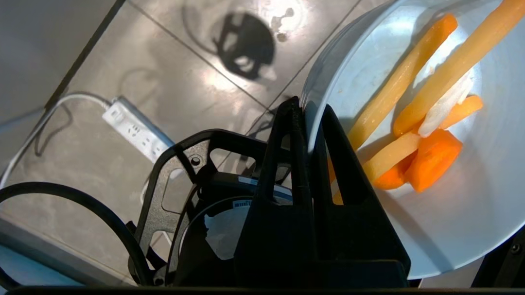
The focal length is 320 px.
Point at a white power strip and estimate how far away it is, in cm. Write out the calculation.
Position in the image: (124, 116)
Opposite edges: (127, 140), (147, 118)
Apparent size = √((147 − 127)² + (140 − 118)²) = 30 px
True size ≈ 6.1 cm
Distance = focal length × true size ÷ apparent size = 320 × 6.1 ÷ 30 = 65.1 cm
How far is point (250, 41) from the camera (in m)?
0.67
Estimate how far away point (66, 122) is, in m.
0.69
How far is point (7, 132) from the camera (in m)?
0.50
